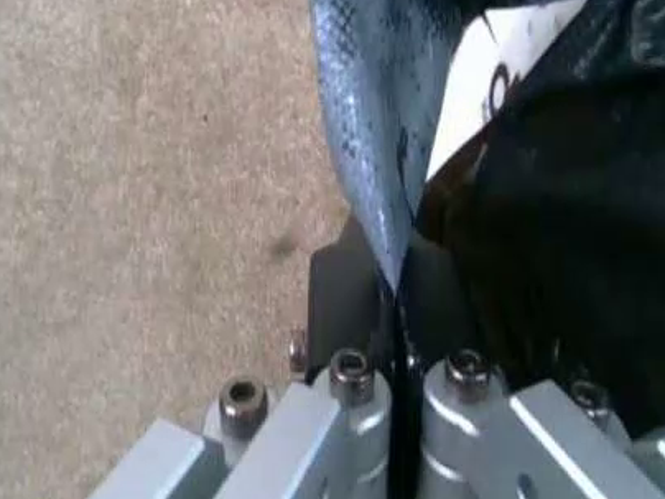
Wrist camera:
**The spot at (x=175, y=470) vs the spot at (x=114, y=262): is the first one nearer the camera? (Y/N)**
Y

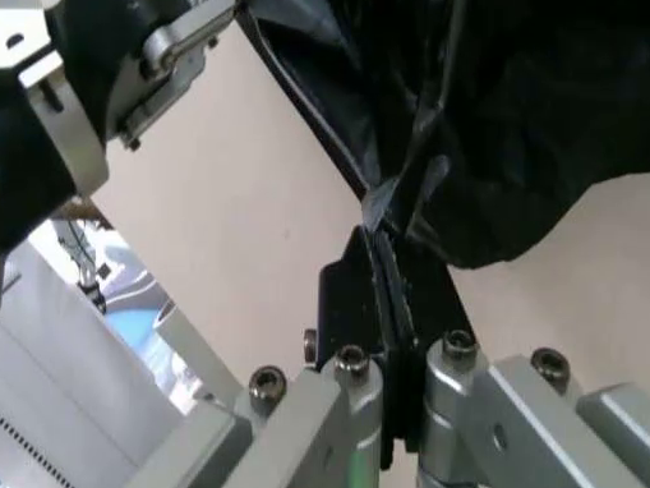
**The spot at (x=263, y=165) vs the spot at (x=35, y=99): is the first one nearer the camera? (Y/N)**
N

